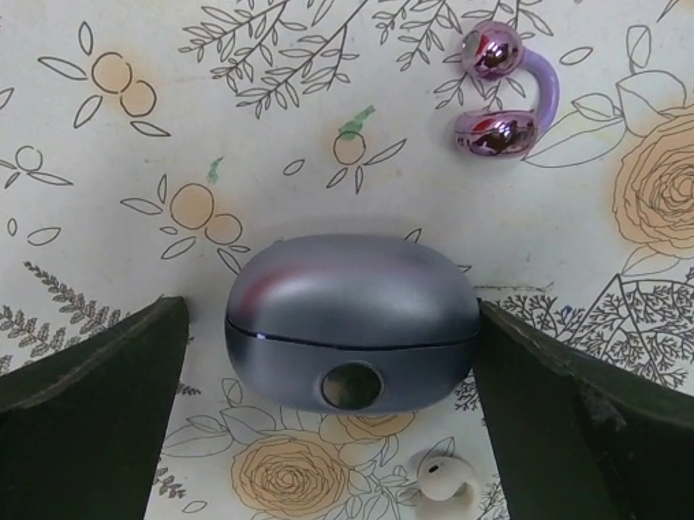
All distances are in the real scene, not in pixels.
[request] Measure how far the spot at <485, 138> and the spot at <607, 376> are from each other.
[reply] 2.1 inches.
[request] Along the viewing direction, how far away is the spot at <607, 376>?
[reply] 3.6 inches.
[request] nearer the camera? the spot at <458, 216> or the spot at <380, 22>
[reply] The spot at <380, 22>.
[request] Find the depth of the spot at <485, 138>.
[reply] 4.6 inches.
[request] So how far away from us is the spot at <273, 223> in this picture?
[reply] 5.5 inches.
